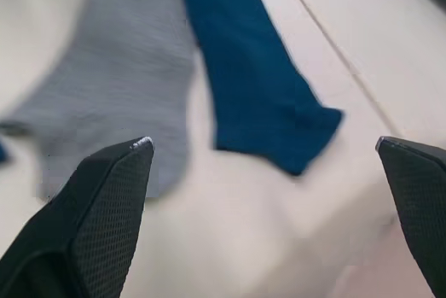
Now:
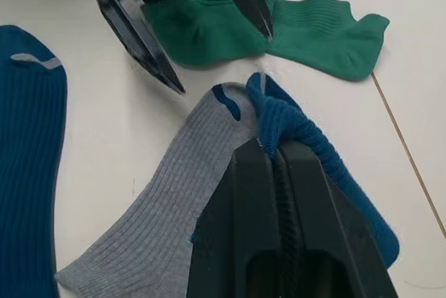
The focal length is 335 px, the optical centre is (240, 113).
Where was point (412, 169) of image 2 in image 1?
[308, 15]
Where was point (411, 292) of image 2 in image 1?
[324, 98]
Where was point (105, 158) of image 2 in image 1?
[10, 21]
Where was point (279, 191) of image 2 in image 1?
on the gripper
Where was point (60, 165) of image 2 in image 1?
out of view
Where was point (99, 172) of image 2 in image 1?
[8, 35]
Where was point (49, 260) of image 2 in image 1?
out of view
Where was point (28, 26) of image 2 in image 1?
out of view
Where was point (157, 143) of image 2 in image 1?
[67, 4]
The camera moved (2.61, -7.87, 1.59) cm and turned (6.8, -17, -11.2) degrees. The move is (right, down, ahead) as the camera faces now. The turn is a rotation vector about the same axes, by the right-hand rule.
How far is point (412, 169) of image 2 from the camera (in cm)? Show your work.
Same point in image 1: (308, 15)
Lens distortion: small
Without the rotation = (308, 15) rotated by (-6.8, 17, 11.2) degrees = (434, 74)
Parallax in y = 74 - 169 = -95 px
Pixels from centre = 74 - 113 = -39 px
Depth = (focal length × move down - pixels from centre × move ahead) / parallax = (335 × (-7.87) - (-39) × 1.59) / (-95) = (-2636.45 - (-62.01)) / (-95) = -2574.44 / (-95) = 27.1 cm
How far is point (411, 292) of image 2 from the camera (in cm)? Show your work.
Same point in image 1: (324, 98)
Lens distortion: small
Without the rotation = (324, 98) rotated by (-6.8, 17, 11.2) degrees = (439, 168)
Parallax in y = 168 - 292 = -124 px
Pixels from centre = 168 - 113 = 55 px
Depth = (focal length × move down - pixels from centre × move ahead) / parallax = (335 × (-7.87) - 55 × 1.59) / (-124) = (-2636.45 - 87.45) / (-124) = -2723.9 / (-124) = 22.0 cm
